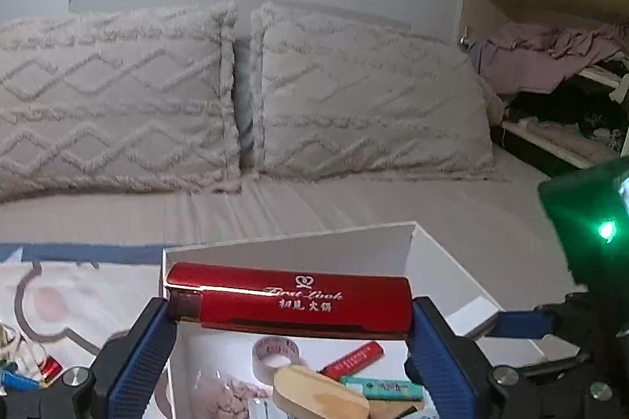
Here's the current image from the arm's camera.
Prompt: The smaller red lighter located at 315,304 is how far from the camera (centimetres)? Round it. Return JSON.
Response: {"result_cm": 11}

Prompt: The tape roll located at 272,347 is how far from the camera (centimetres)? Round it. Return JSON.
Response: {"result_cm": 33}

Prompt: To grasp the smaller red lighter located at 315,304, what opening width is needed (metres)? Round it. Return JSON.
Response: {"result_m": 0.02}

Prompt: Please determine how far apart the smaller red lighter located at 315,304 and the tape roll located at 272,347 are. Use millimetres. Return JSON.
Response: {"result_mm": 244}

